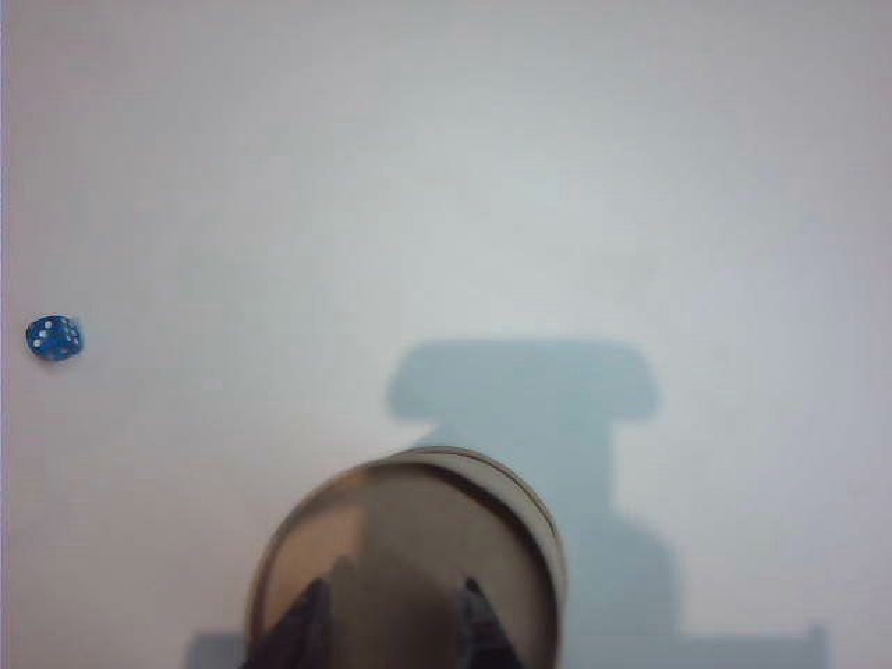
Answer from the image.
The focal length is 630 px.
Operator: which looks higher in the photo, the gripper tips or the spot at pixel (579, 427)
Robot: The spot at pixel (579, 427).
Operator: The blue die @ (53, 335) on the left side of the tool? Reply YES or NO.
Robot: YES.
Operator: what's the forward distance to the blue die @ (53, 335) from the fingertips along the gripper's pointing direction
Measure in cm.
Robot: 11.4
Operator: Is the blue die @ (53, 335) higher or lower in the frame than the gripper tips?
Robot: Higher.
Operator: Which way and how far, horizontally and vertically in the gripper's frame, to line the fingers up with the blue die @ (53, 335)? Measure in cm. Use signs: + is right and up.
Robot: (-12.5, -2.9)
